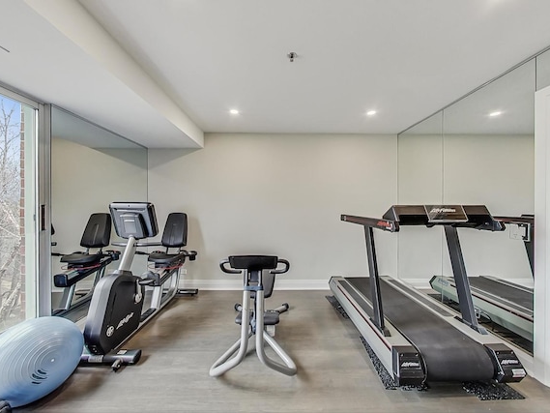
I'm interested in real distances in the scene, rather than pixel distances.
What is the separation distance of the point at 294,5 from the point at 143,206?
209cm

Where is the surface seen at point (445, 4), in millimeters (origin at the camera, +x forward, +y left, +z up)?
(1539, -1001, 1192)

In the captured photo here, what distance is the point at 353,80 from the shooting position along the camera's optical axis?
247cm

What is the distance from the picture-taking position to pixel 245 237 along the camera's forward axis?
13.9 feet

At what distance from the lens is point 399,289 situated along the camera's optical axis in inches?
138

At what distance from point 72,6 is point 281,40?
128 centimetres

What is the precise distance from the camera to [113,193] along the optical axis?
143 inches

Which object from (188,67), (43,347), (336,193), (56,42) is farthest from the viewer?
(336,193)

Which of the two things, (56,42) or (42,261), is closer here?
(56,42)

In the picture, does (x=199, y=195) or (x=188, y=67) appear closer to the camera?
(x=188, y=67)

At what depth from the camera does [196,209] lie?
4.21 meters

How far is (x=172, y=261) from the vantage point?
3368 millimetres

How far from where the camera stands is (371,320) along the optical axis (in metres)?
2.43

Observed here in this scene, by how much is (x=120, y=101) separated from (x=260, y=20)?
1478mm

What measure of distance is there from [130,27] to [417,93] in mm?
2728

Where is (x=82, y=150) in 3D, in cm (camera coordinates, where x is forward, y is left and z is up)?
(308, 240, 70)

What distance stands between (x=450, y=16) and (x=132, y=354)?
346 cm

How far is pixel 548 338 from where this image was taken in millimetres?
1962

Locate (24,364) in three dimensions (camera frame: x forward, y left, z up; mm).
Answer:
(1578, 1615, -1016)

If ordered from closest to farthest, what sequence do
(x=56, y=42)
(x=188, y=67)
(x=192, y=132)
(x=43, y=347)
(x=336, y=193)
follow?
(x=56, y=42), (x=43, y=347), (x=188, y=67), (x=192, y=132), (x=336, y=193)

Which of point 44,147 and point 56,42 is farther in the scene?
point 44,147

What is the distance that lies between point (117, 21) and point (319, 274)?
396 centimetres

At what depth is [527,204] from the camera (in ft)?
7.40
